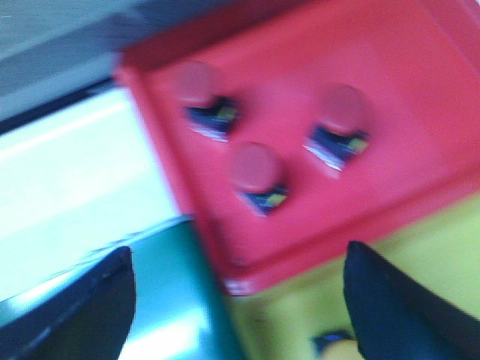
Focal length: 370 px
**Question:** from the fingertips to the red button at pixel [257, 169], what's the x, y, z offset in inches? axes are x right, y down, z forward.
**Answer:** 0.4, -1.3, 5.7

